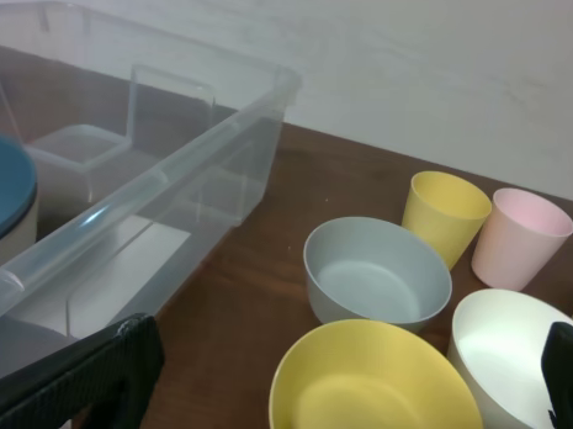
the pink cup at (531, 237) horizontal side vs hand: right
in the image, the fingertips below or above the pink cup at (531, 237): below
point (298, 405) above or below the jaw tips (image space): below
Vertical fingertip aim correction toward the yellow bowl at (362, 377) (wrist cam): down
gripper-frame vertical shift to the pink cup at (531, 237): down 9.6cm
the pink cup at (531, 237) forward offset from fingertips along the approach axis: 22.9cm
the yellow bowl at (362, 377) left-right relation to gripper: right
